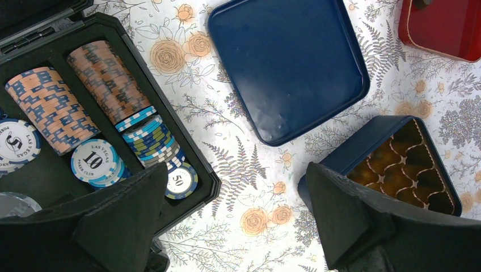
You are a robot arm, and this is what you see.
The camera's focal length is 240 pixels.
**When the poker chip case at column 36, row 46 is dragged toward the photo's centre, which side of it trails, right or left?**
left

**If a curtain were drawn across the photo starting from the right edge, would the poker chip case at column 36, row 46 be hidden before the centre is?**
no

